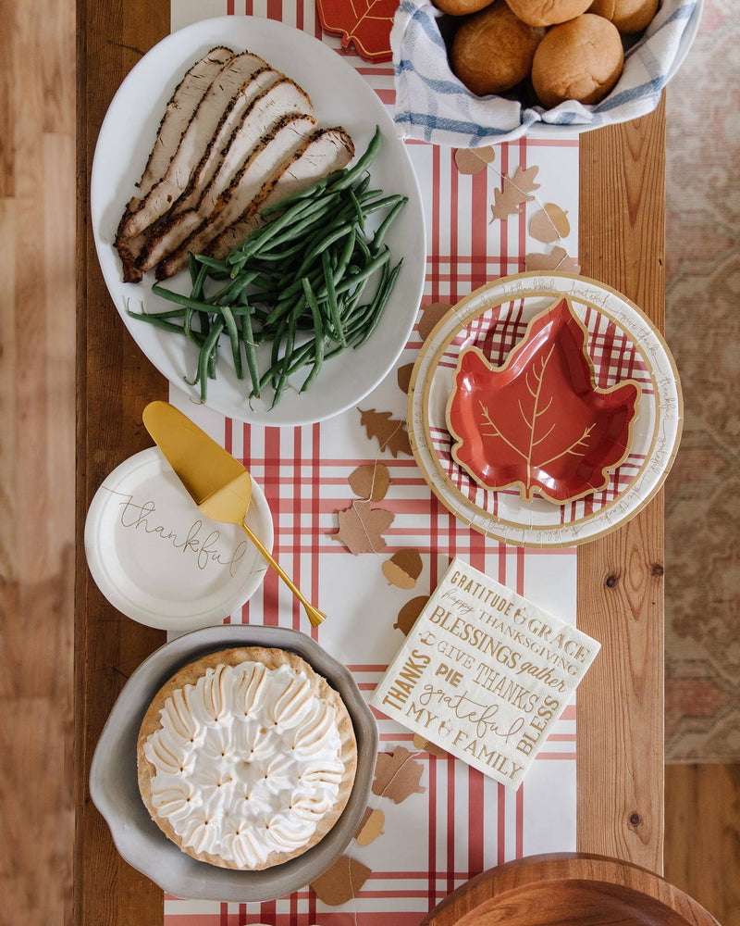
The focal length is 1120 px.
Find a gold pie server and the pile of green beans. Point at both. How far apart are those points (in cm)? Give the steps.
Gold pie server: at (211, 478), depth ~ 109.5 cm
Pile of green beans: at (292, 284), depth ~ 105.0 cm
Difference in the image plane ~ 20.0 cm
Depth difference = 109.5 - 105.0 = 4.5 cm
Straight-line distance = sqrt(difference in the image plane**2 + depth difference**2) = sqrt(20.0**2 + 4.5**2) = 20.5 cm
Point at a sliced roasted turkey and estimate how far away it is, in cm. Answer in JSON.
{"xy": [169, 143], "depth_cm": 104.3}
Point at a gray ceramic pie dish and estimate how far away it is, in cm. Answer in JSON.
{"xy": [137, 816], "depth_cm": 104.4}
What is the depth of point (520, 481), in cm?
110.4
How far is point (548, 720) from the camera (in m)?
1.128
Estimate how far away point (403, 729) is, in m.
1.128
